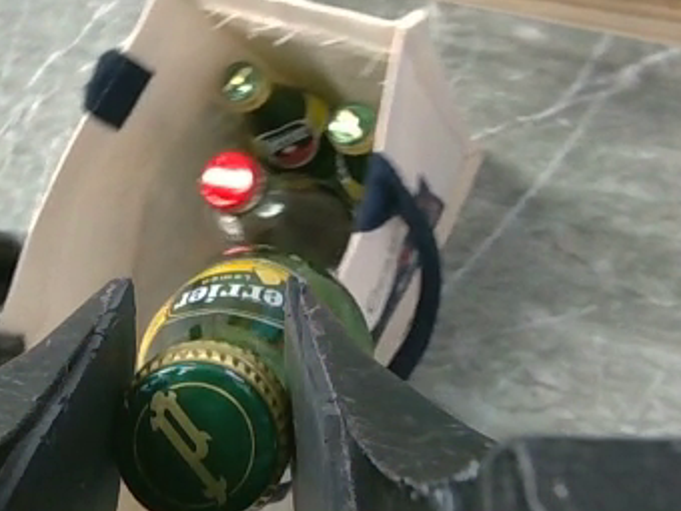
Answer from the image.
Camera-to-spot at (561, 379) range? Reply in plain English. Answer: It's 567 mm away.
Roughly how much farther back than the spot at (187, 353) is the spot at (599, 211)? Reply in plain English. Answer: Around 472 mm, I think.
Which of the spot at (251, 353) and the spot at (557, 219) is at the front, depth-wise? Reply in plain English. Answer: It's the spot at (251, 353).
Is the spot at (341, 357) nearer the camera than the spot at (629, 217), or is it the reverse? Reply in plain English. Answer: The spot at (341, 357).
